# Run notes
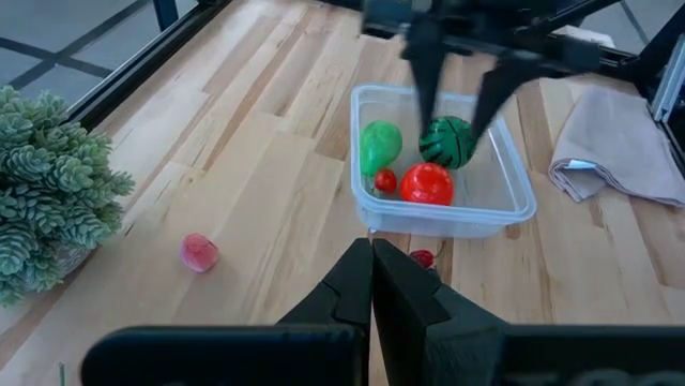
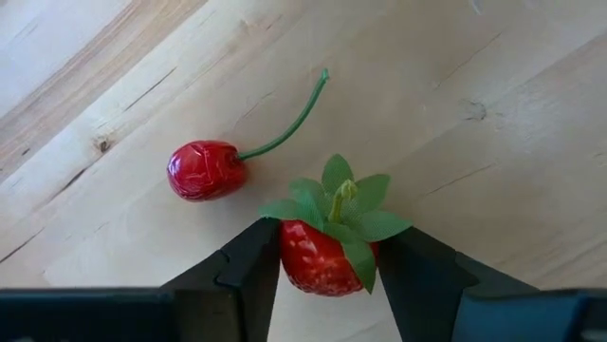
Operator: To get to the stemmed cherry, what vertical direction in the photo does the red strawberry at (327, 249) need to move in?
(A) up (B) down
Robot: (A) up
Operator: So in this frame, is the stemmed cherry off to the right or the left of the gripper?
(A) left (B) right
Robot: (A) left
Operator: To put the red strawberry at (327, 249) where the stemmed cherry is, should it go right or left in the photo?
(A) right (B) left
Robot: (B) left
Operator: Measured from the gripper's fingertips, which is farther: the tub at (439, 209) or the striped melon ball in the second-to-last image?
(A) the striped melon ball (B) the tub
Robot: (A) the striped melon ball
